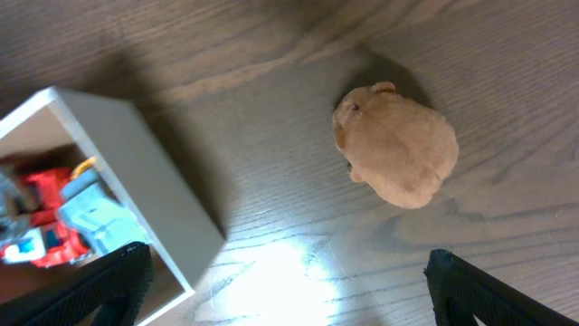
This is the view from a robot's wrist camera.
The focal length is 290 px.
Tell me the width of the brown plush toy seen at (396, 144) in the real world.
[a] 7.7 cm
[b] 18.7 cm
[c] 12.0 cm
a
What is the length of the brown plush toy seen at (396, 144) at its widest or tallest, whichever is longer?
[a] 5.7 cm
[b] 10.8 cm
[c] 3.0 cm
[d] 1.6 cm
b
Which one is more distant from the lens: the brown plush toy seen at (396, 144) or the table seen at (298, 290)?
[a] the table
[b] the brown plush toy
a
